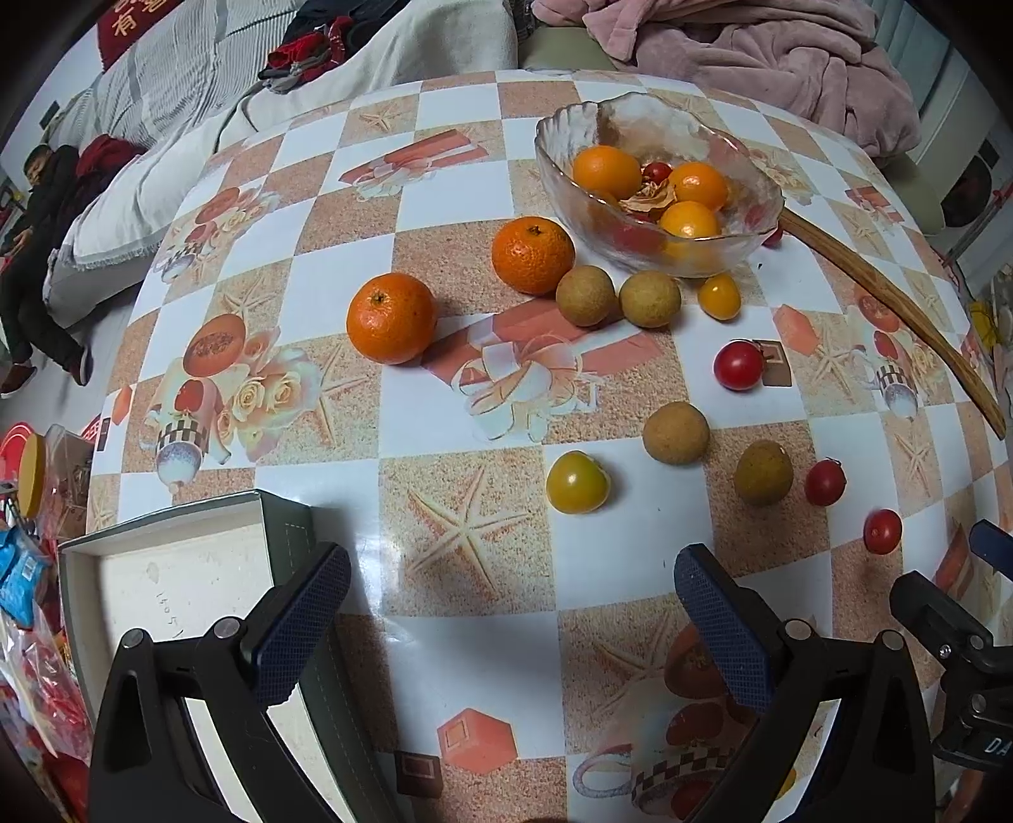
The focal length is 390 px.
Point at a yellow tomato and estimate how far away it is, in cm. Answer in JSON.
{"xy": [578, 484], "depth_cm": 12.9}
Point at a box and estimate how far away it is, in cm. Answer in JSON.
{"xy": [216, 541], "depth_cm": 14.1}
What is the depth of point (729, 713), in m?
0.113
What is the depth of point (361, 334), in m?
0.143
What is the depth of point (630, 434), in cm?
15.2
